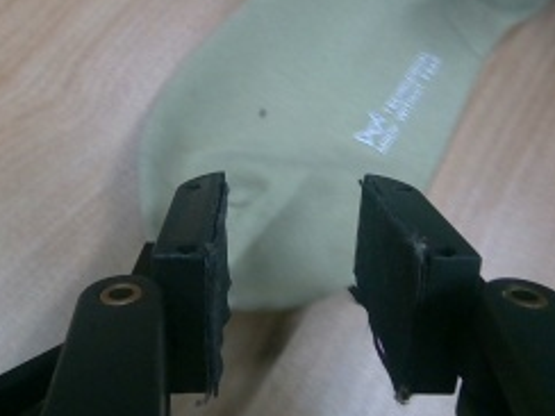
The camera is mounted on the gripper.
Comparing point (x=367, y=135) and point (x=376, y=408), the smaller distance from the camera belongs to point (x=376, y=408).
Comparing point (x=19, y=376) and point (x=476, y=94), the smaller distance from the camera belongs to point (x=19, y=376).
Comparing point (x=383, y=155) and point (x=262, y=337), the smaller distance from the camera belongs to point (x=262, y=337).
